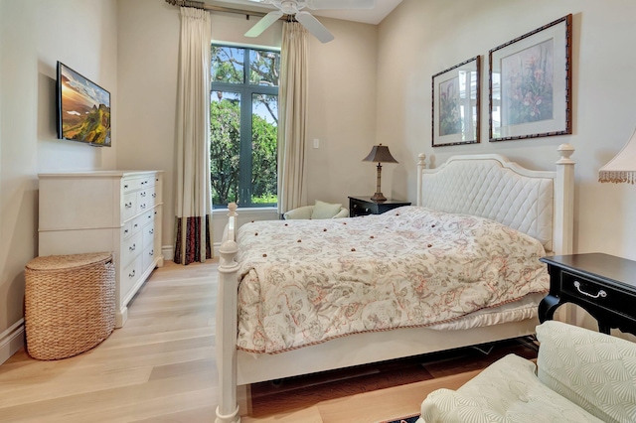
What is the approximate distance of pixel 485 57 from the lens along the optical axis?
2707mm

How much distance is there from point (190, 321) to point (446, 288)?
6.08 feet

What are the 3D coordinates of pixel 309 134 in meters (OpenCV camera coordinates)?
(-0.11, -1.03, 4.36)

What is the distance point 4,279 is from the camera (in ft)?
6.34

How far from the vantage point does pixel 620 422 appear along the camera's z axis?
858mm

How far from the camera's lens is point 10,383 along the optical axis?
171 centimetres

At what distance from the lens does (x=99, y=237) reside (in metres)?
2.29

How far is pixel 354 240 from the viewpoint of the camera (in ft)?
7.22

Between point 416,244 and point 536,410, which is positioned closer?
point 536,410

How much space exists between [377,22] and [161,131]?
10.4 ft

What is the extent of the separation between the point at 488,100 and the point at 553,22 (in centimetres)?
66

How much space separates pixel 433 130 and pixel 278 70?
2.23 m

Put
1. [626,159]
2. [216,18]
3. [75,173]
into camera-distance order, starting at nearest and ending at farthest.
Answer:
[626,159]
[75,173]
[216,18]

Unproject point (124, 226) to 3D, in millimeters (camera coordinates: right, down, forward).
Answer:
(-1448, 115, 2447)

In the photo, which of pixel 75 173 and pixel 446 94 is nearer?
pixel 75 173

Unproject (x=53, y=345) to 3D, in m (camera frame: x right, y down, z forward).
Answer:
(-1.56, 0.79, 1.93)

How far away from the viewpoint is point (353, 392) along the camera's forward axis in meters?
1.71

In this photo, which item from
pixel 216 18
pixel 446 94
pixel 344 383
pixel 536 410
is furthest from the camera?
pixel 216 18

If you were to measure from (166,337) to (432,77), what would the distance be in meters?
3.34

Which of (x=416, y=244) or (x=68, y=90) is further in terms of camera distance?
(x=68, y=90)

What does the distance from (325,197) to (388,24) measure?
94.3 inches

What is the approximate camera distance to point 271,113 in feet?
14.4

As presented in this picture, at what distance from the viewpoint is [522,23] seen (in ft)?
7.73
